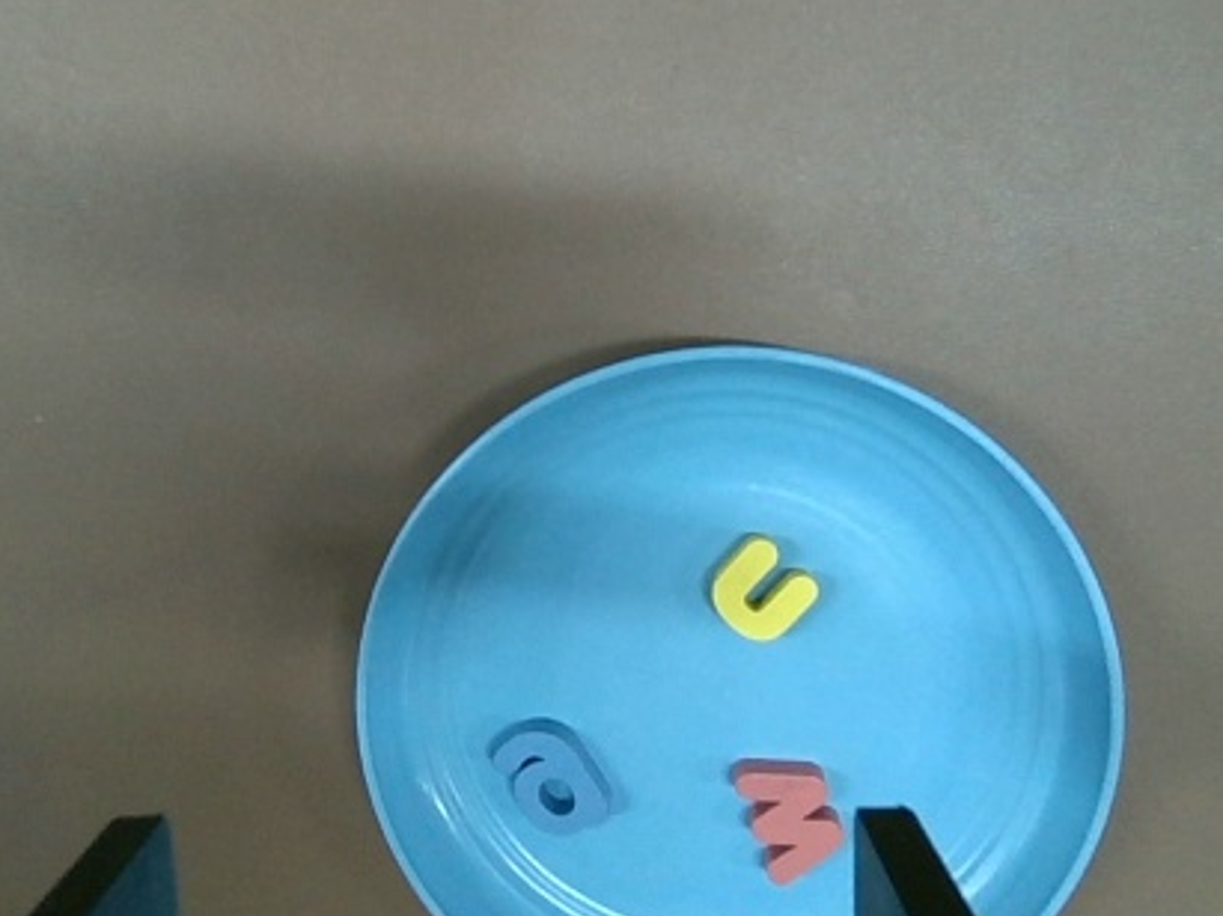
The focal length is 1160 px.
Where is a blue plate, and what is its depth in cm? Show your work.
Location: (563, 700)
Edges: (427, 901), (1044, 497)
Size in the image = √((1044 − 427)² + (901 − 497)²) = 737 px
True size ≈ 19.5 cm
Depth = focal length × true size / size in the image = 1160 × 19.5 / 737 = 30.7 cm
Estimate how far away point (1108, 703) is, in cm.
28.4
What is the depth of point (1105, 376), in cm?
29.8
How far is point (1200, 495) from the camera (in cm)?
30.0
